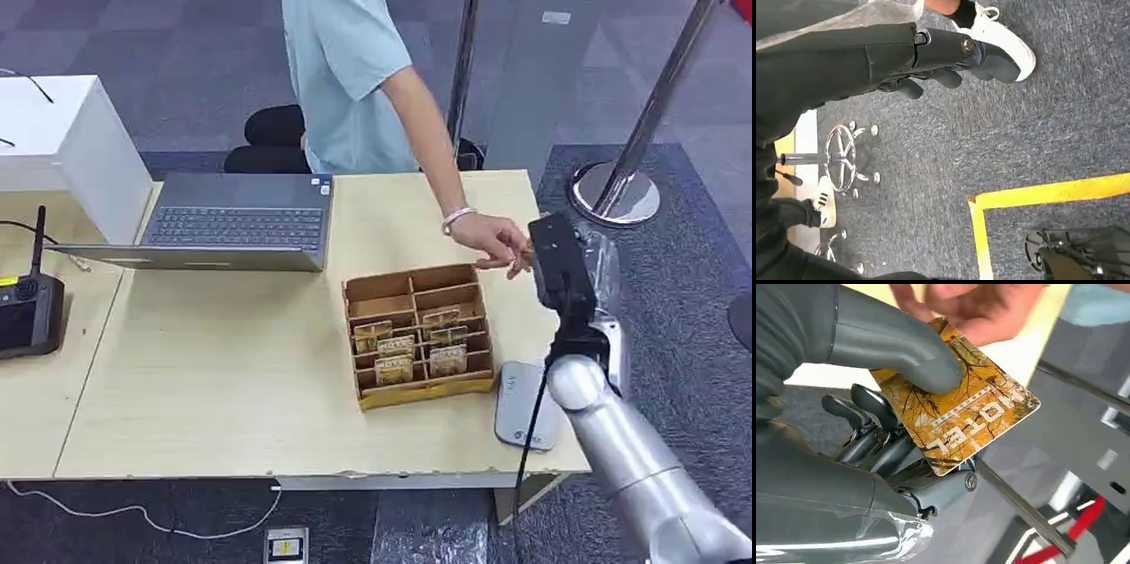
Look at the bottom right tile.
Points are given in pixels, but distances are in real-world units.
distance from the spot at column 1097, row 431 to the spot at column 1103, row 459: 3.9 in
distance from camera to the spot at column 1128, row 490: 27.8 in
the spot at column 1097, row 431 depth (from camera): 32.4 in
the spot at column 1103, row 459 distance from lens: 30.8 in
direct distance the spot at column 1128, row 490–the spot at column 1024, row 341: 22.8 in
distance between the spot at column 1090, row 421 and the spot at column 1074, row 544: 21.8 in
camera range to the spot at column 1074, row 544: 40.9 in
